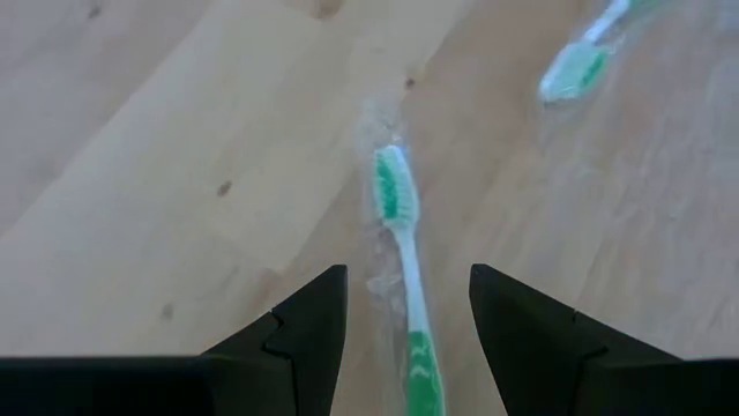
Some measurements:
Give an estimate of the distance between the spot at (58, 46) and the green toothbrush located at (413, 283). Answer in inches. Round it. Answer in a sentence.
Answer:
As the crow flies, the spot at (58, 46) to the green toothbrush located at (413, 283) is 7 inches.
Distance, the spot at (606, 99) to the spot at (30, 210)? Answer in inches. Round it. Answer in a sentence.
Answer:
The spot at (606, 99) and the spot at (30, 210) are 9 inches apart.
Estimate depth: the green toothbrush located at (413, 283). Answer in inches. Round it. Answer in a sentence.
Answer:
From the viewpoint of this photo, the green toothbrush located at (413, 283) is 5 inches away.
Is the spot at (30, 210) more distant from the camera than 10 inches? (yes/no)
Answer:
No.
